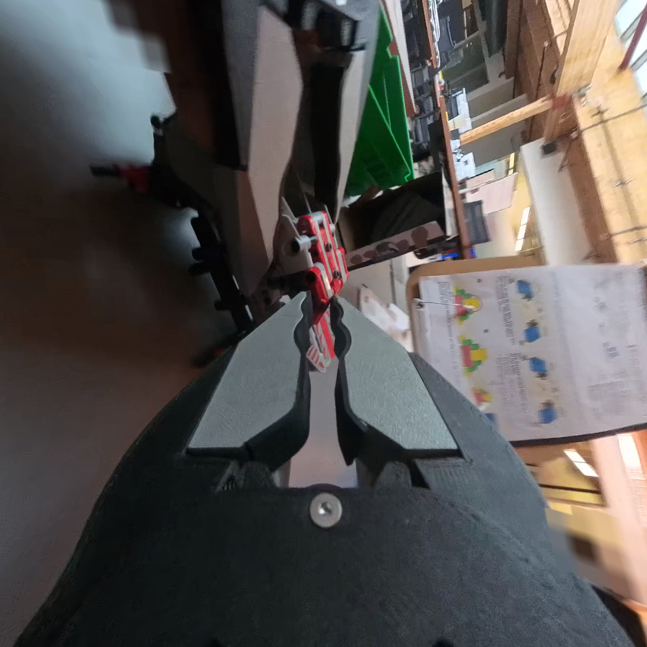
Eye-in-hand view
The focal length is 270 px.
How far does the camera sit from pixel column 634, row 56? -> Around 469.6 centimeters.
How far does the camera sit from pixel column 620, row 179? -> Around 491.8 centimeters.
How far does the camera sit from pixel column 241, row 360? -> Around 9.0 centimeters.
